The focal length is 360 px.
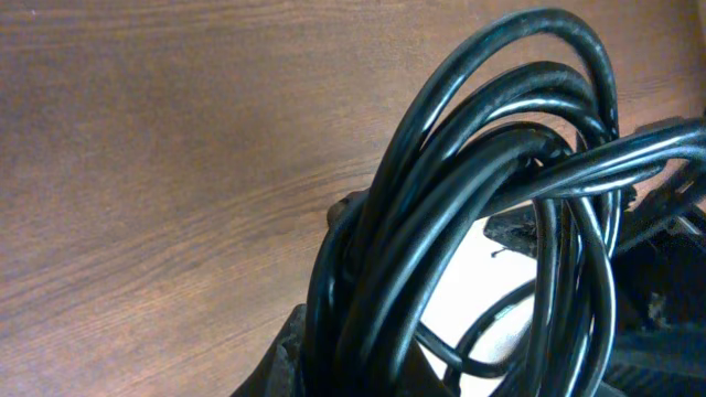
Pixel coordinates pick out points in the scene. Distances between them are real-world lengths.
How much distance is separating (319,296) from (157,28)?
10.56 inches

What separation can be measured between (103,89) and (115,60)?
2.3 cm

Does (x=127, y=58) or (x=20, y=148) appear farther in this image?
(x=127, y=58)

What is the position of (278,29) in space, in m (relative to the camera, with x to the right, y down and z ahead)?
(-0.064, -0.144, 0.301)

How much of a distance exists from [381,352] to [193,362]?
0.25 metres

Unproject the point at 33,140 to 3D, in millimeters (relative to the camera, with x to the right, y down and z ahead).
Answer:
(-204, -37, 225)

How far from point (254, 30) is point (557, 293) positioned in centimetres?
28.6

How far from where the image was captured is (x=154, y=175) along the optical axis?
10.07 inches

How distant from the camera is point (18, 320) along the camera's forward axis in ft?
0.72

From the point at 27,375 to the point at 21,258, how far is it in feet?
0.24

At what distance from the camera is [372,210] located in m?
0.08

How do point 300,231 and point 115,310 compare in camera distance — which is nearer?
point 115,310

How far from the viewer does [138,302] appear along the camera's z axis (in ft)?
0.81

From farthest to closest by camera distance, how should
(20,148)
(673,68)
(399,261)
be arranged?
(673,68), (20,148), (399,261)

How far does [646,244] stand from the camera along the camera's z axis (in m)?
0.19

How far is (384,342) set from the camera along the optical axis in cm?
6.9

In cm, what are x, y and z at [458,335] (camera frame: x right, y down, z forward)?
(11.1, 14.6, 38.2)

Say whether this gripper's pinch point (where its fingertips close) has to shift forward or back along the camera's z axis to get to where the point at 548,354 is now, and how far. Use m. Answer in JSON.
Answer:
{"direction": "forward", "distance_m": 0.019}

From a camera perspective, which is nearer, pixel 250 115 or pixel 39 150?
pixel 39 150

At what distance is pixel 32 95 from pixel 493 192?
28.5cm

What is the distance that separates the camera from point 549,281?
11.3cm

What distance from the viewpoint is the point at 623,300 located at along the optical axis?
0.20 m

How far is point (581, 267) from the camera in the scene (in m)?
0.11

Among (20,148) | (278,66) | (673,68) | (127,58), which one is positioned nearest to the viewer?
(20,148)

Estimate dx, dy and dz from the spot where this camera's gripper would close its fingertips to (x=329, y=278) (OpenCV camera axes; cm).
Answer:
(-0.5, -1.5, -1.2)

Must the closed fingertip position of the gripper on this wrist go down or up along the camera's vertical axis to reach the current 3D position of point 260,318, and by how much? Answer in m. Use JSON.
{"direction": "down", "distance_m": 0.062}

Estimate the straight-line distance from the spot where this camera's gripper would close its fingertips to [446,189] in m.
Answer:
0.05
